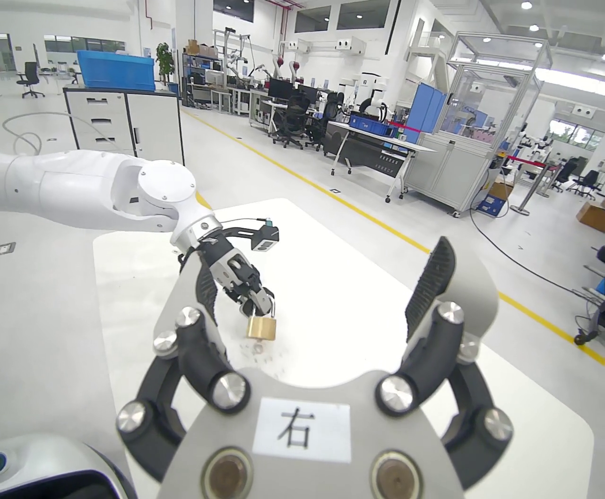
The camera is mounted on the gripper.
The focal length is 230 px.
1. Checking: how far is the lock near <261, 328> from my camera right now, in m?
0.358 m.
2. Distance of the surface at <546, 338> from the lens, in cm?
139.2 cm.
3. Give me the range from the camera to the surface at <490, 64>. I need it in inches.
88.2 in.
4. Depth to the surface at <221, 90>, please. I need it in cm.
563.5 cm.
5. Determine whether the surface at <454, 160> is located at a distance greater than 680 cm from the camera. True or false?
False.
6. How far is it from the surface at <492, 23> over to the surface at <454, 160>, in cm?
495.6 cm.
